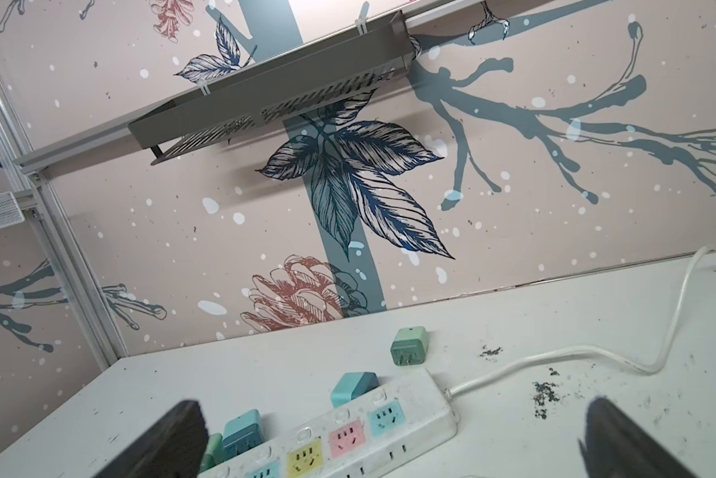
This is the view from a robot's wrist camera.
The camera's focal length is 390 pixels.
If the gripper's shell got scuffed by the teal plug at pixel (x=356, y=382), which side, left or right in the camera's view, would the scuff least likely be on?
a) left
b) right
b) right
To measure how far the teal plug is from the gripper, holding the tape's zero end at the gripper, which way would the tape run as seen from the camera, right or left?
a) right
b) left
b) left
